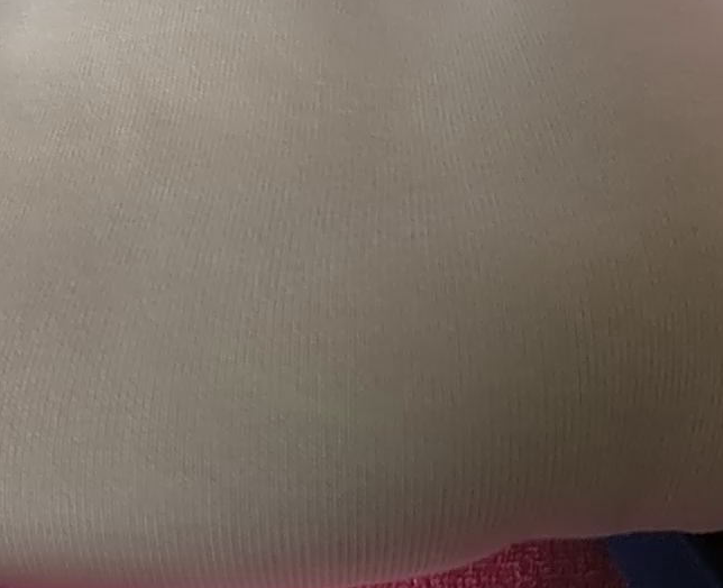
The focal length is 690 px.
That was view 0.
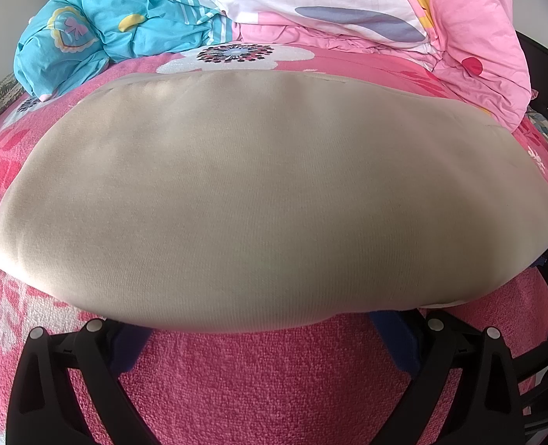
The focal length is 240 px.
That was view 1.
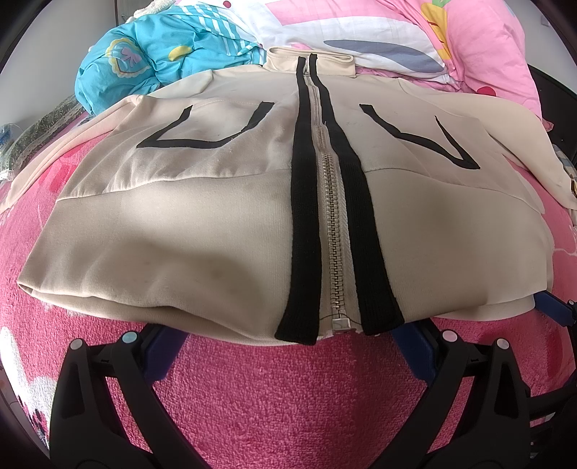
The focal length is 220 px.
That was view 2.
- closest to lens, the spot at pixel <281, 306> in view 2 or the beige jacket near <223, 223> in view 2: the spot at pixel <281, 306> in view 2
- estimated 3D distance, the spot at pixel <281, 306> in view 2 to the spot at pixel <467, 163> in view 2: 22.1 centimeters
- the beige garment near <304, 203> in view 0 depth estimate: 8.1 centimeters
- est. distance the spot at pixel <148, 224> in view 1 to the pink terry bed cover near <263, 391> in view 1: 9.6 centimeters
